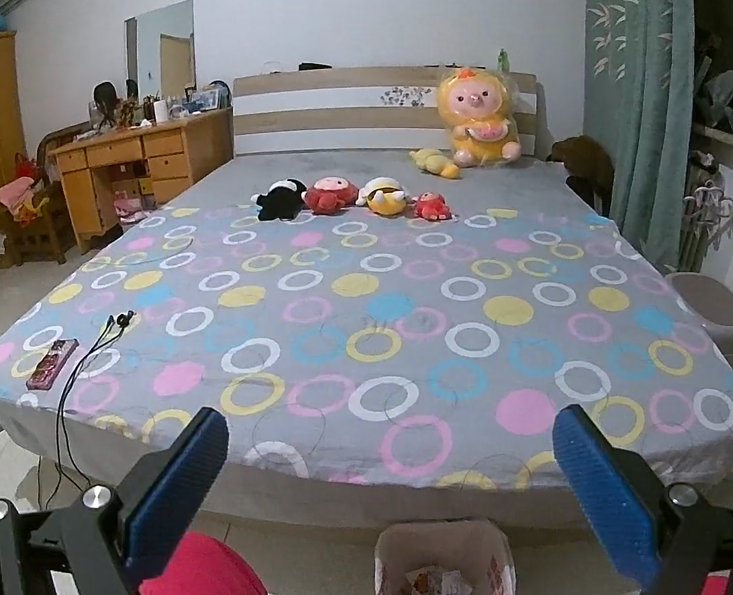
[request] Measure how far the trash bin seen at (445, 585) and the bed seen at (368, 313) are from each other. Report lengths in centimeters.
[reply] ~58 cm
[request] Measure how far point (266, 516) and point (305, 320) are from each other. Report lengths in centimeters.
[reply] ~40 cm
[request] Measure how far point (713, 293) and point (417, 15) are from each other. Report lengths in centimeters.
[reply] ~200 cm
[request] Measure how far point (294, 422) and point (375, 86) are from each other. Report lengths in centimeters.
[reply] ~200 cm
[request] If I'm looking through this camera, how far away is the trash bin seen at (445, 585)? Report lengths in centimeters.
[reply] ~63 cm
[request] what is distance of the bed seen at (368, 313) to the camera
Report lengths in centimeters.
[reply] ~85 cm
[request] Let me know the depth of point (132, 39). Report lengths in centimeters.
[reply] ~207 cm
[request] Depth estimate for point (375, 86), please. Report lengths in centimeters.
[reply] ~207 cm
